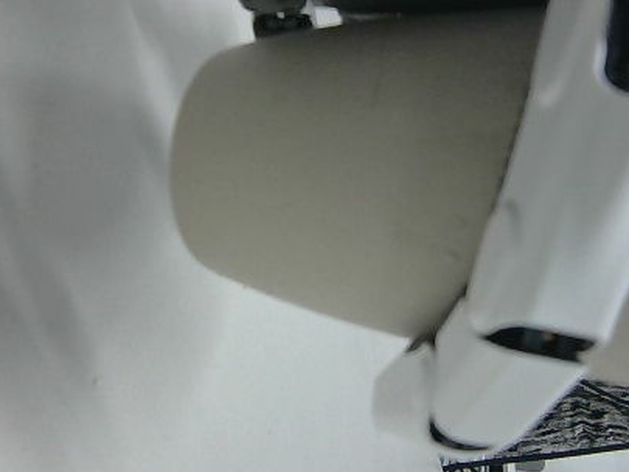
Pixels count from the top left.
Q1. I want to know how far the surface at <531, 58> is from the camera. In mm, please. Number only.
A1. 99

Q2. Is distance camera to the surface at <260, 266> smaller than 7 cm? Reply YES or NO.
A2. NO

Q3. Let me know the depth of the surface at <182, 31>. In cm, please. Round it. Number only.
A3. 25

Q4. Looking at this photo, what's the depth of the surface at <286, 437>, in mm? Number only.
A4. 308

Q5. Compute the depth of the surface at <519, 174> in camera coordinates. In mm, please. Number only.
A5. 81

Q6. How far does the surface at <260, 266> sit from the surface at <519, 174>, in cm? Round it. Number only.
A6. 6

